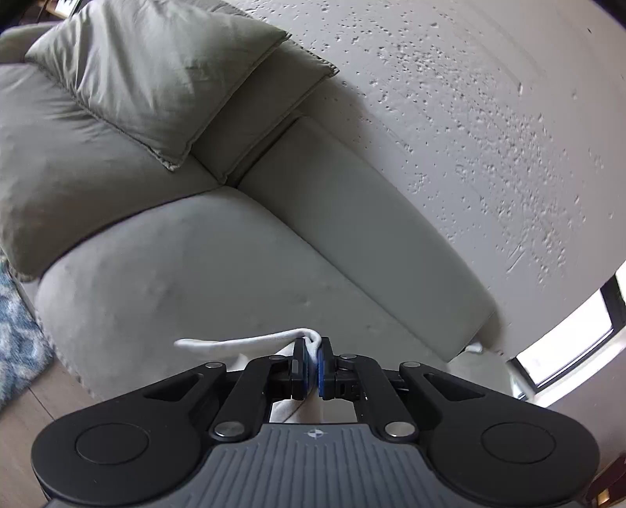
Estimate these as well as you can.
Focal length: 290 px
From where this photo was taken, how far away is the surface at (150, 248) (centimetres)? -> Around 43.7 cm
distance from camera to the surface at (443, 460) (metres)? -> Around 0.048 m
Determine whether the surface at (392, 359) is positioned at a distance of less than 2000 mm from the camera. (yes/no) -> Yes
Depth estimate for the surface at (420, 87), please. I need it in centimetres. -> Around 73.6 cm
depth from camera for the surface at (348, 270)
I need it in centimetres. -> Around 83.7 cm
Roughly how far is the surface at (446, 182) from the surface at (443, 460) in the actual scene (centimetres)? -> Around 95.2 cm
